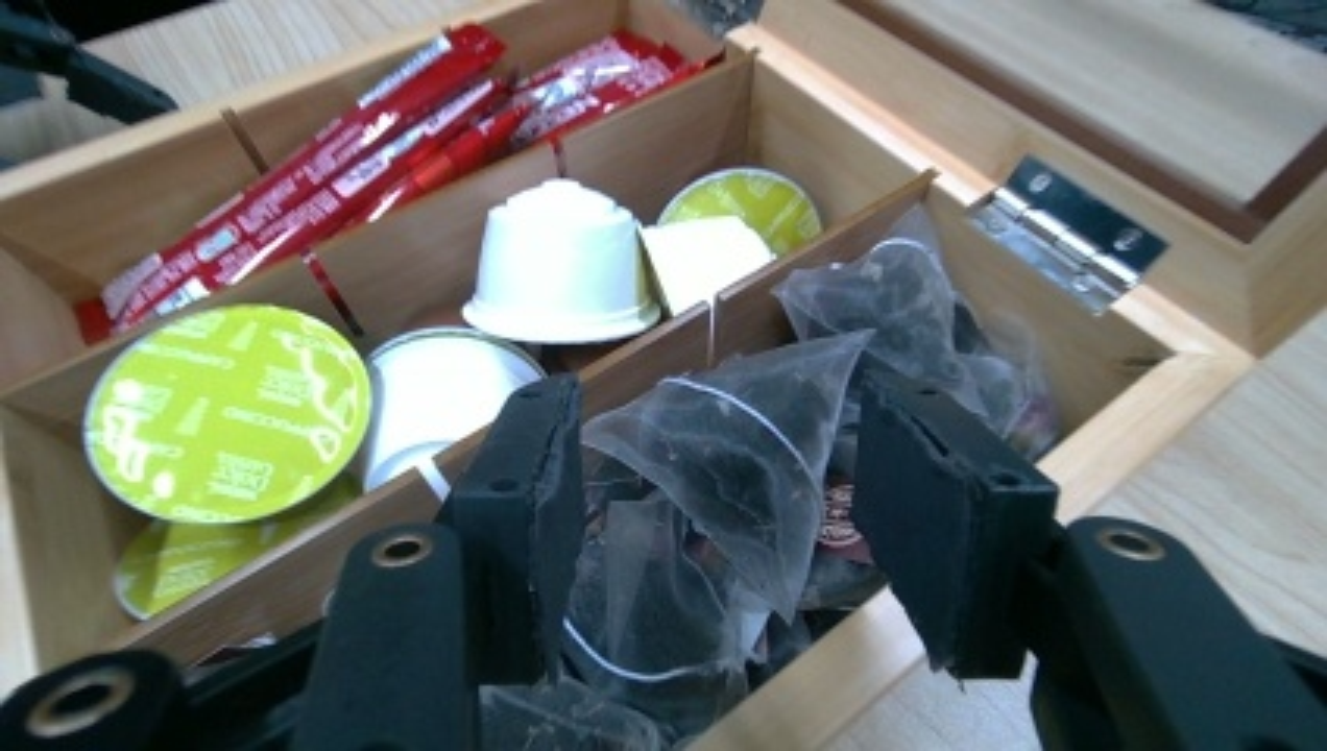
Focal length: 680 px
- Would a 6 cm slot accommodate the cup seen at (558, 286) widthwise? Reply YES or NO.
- YES.
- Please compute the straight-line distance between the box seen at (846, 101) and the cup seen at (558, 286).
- 9.7 cm.
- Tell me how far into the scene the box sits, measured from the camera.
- 18.9 cm.
